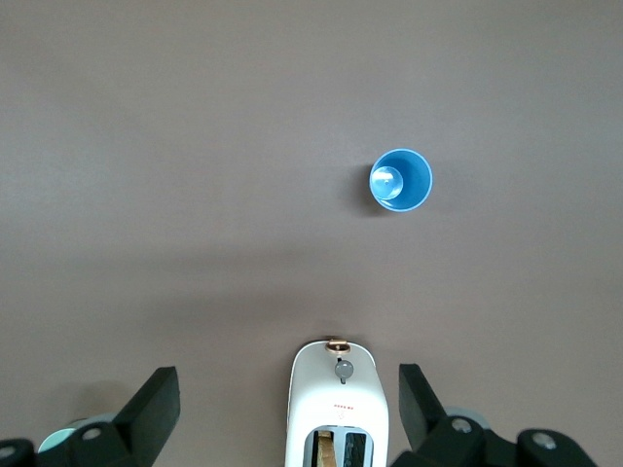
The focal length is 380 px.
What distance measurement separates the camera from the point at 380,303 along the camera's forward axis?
2.050 ft

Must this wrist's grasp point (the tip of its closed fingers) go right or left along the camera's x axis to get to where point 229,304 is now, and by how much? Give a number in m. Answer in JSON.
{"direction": "left", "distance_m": 0.130}

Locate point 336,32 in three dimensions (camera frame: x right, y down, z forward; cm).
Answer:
(3.4, -31.2, 57.7)

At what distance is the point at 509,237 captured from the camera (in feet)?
2.00

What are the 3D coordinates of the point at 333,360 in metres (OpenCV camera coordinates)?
(0.028, 0.182, 0.544)

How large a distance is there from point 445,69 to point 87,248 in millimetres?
645

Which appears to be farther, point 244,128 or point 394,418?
point 394,418

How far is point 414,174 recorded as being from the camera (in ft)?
1.82

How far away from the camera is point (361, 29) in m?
0.58

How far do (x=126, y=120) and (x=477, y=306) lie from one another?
0.65 meters

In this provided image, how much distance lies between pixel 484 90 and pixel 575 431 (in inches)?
23.64

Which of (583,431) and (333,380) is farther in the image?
(583,431)

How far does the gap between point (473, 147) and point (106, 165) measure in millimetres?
588

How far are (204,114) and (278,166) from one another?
0.468 ft

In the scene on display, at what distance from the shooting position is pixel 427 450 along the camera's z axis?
0.305 ft

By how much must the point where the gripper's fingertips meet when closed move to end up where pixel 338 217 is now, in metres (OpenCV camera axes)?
(0.050, -0.088, 0.446)

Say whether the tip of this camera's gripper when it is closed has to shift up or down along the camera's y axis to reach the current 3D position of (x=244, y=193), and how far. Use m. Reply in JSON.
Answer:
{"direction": "up", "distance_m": 0.127}

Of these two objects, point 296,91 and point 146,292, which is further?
point 146,292

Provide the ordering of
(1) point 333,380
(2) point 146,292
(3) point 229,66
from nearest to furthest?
1. (1) point 333,380
2. (3) point 229,66
3. (2) point 146,292

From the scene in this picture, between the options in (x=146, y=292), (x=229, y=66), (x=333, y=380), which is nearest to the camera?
(x=333, y=380)

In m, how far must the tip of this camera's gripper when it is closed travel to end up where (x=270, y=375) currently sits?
0.51

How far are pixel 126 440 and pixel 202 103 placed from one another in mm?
563

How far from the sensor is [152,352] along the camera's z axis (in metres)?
0.64

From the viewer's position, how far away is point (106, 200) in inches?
24.01

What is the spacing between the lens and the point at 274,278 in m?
0.62

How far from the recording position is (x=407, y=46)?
0.58 metres

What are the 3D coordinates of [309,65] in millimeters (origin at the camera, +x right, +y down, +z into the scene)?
(-8, -263, 583)
